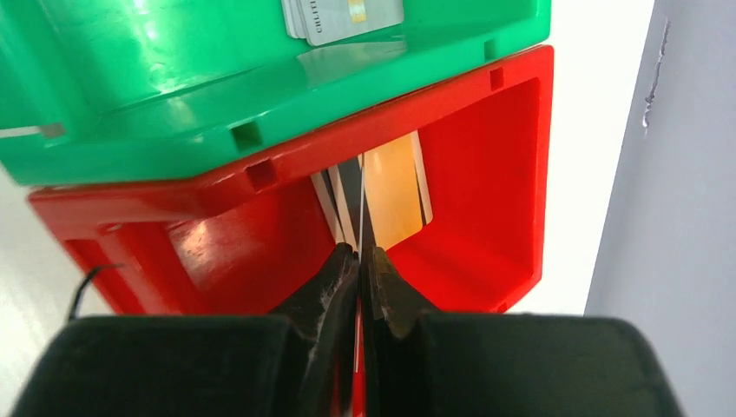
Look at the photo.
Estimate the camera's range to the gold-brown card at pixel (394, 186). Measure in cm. 20.0 cm
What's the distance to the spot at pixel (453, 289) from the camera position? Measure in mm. 181 mm
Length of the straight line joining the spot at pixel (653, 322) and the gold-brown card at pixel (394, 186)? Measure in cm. 39.7 cm
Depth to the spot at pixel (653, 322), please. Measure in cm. 41.2 cm
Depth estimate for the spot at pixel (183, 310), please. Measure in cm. 12.7 cm
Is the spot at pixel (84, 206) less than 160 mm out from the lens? yep
